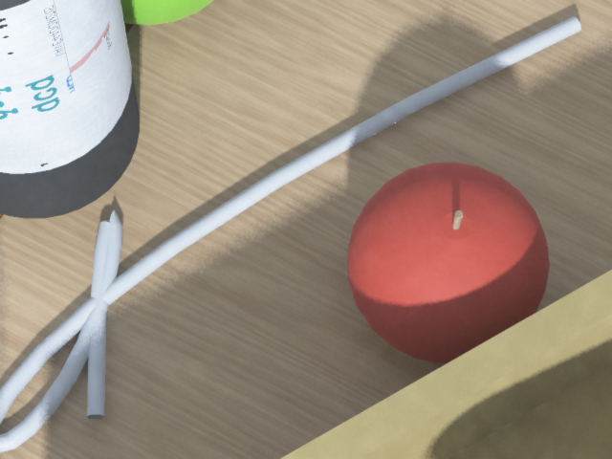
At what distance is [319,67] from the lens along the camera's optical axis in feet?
2.213

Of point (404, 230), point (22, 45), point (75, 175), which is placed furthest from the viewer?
point (75, 175)

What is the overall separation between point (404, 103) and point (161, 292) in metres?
0.116

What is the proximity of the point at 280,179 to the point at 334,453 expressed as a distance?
143 millimetres

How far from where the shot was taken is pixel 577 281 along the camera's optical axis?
25.25 inches

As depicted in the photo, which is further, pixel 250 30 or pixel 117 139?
pixel 250 30

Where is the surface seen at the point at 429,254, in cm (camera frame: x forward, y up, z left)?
(57.7, -0.8, -4.1)

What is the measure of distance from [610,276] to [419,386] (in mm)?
72

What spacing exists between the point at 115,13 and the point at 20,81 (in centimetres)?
4.2

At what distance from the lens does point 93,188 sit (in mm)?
642

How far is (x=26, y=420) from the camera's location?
2.009ft

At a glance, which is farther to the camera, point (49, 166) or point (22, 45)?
point (49, 166)

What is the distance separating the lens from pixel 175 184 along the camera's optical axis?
65.5cm

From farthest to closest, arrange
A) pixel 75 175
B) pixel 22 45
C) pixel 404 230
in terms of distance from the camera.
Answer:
pixel 75 175 → pixel 404 230 → pixel 22 45

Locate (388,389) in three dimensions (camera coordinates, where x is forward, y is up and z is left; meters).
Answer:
(0.624, -0.057, -0.029)

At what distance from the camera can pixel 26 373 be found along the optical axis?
24.36 inches

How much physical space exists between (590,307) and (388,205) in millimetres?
78

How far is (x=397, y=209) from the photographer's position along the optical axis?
587mm

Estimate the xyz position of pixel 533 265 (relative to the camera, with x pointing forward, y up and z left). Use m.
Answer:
(0.587, -0.012, -0.076)

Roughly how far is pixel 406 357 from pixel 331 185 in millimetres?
73

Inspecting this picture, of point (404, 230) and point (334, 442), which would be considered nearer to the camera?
point (334, 442)

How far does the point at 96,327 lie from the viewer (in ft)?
2.052

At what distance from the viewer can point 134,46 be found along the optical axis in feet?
2.221
